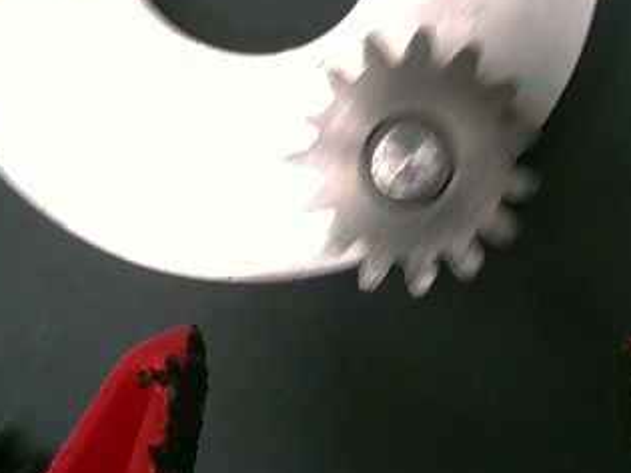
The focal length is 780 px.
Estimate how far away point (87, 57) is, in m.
0.150
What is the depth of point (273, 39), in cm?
15.5
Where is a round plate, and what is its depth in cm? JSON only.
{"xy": [153, 139], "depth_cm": 15.0}
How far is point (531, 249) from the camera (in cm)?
15.5
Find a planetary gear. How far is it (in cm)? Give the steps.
Position in the image: (419, 143)
Opposite edges: (330, 243), (500, 82)
Span in pixels = √((500 − 330)² + (243 − 82)²) = 234 px
Actual span ≈ 3.8 cm
Depth = focal length × actual span ÷ span in pixels = 780 × 3.8 ÷ 234 = 12.7 cm
